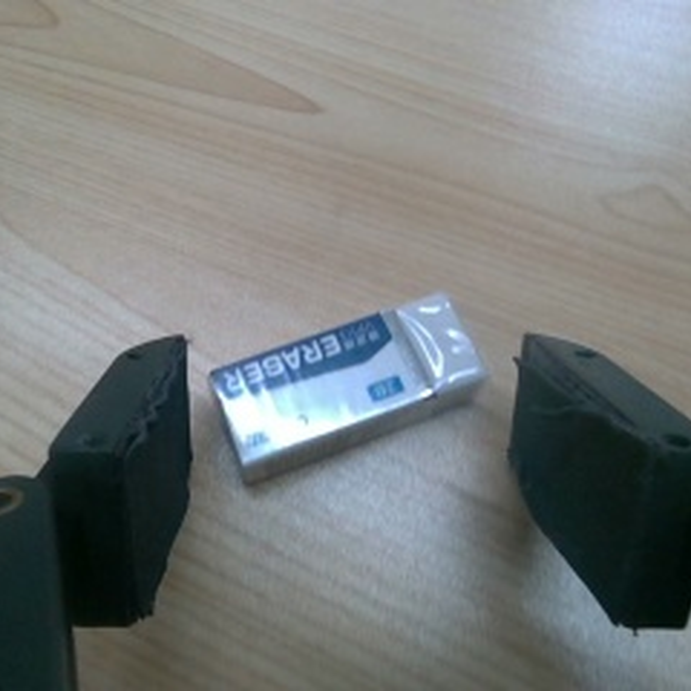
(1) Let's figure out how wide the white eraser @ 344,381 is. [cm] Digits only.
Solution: 2.0
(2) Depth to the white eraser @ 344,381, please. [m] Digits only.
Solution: 0.104
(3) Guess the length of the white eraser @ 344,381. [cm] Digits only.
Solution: 4.3
